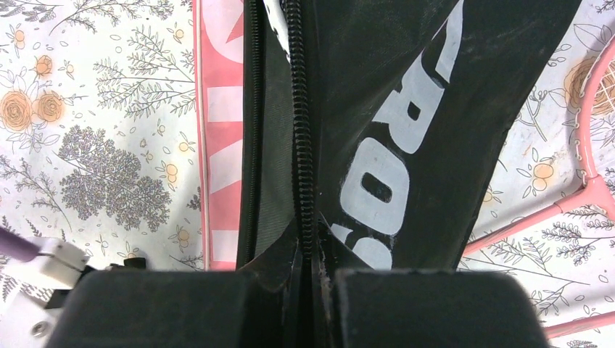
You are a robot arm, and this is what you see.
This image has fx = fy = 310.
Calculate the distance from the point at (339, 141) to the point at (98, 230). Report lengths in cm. 25 cm
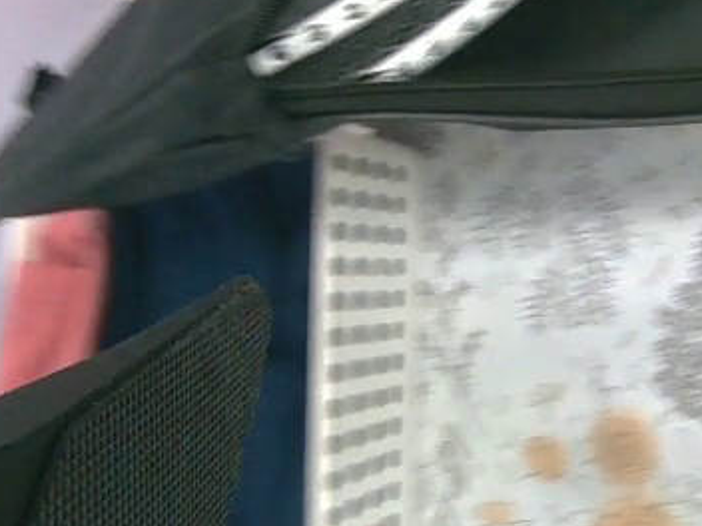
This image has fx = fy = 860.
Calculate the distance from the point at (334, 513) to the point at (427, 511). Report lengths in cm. 8 cm
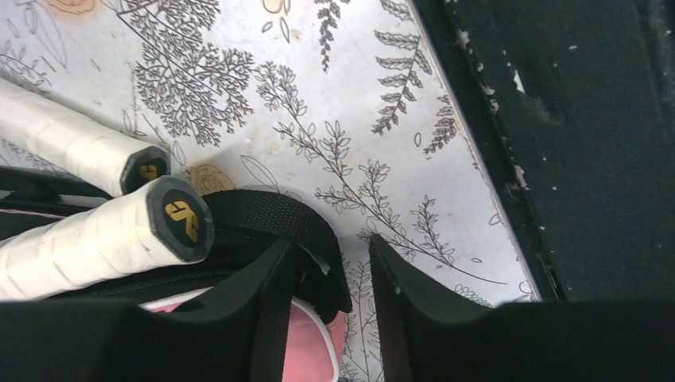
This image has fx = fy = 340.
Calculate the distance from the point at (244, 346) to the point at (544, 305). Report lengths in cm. 5 cm
